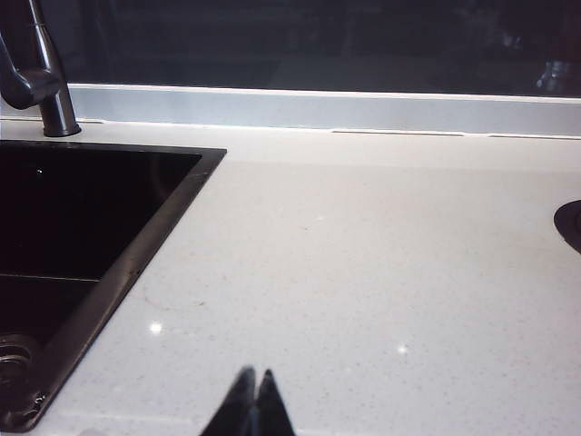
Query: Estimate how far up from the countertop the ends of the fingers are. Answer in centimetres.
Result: 10
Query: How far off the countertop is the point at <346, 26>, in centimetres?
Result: 14
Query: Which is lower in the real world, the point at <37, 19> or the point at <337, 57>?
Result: point at <337, 57>
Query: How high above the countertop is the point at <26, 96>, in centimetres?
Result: 6
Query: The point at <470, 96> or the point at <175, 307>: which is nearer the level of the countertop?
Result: point at <175, 307>
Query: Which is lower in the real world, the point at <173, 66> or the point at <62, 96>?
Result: point at <62, 96>
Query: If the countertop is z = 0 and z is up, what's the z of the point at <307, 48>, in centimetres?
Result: 11
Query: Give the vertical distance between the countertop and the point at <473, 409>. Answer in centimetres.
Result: 0
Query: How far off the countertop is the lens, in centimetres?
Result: 18
